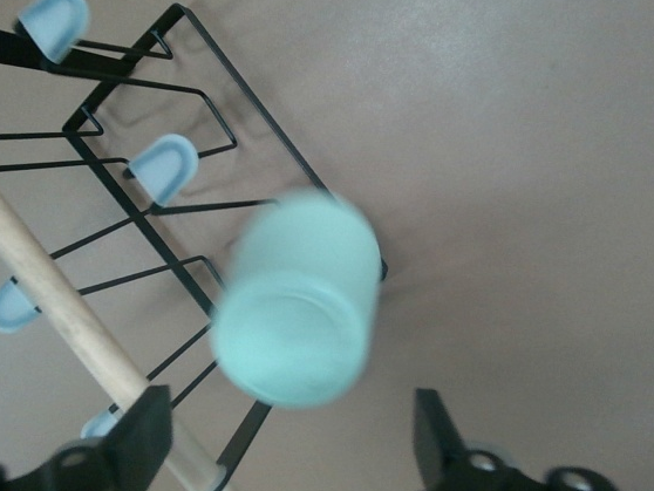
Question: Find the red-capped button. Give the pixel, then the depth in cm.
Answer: I can't see the red-capped button here.

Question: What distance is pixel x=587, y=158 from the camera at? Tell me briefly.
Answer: In this image, the depth of pixel x=587, y=158 is roughly 27.1 cm.

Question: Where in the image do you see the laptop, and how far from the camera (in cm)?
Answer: This photo doesn't show any laptop.

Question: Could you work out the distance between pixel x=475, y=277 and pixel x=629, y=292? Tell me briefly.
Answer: Pixel x=629, y=292 lies at a distance from pixel x=475, y=277 of about 9.4 cm.

